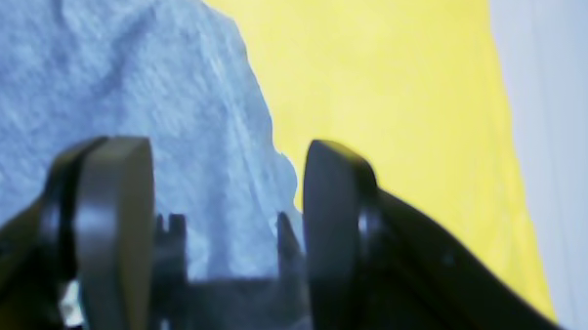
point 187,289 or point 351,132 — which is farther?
point 351,132

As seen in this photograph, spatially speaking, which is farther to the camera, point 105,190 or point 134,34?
point 134,34

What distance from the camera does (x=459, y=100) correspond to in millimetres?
295

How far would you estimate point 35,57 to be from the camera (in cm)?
18.3

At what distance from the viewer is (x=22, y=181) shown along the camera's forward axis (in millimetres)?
181

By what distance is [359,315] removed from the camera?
95 millimetres

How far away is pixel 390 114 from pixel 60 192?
0.683 ft

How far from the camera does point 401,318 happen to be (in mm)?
83

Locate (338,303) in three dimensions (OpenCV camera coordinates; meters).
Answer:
(0.008, 0.025, 0.099)

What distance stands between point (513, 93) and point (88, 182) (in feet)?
0.902

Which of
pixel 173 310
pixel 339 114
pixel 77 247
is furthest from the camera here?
pixel 339 114

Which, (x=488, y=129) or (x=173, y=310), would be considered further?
(x=488, y=129)

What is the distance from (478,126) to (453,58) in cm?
3.8

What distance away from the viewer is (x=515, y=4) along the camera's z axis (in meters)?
0.323

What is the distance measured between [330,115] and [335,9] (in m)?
0.053

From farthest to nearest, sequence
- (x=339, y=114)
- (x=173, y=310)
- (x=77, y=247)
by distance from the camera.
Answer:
(x=339, y=114) > (x=173, y=310) > (x=77, y=247)

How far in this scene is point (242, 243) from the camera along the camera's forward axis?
183mm

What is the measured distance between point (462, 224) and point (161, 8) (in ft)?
0.600

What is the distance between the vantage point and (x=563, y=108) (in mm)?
328

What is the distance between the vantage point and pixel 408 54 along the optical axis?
28.4cm

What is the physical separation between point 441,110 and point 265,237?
5.63 inches

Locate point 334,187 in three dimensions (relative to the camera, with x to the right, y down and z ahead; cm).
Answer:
(0.7, 0.5, 10.5)

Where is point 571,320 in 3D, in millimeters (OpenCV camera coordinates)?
(148, 85, 306)
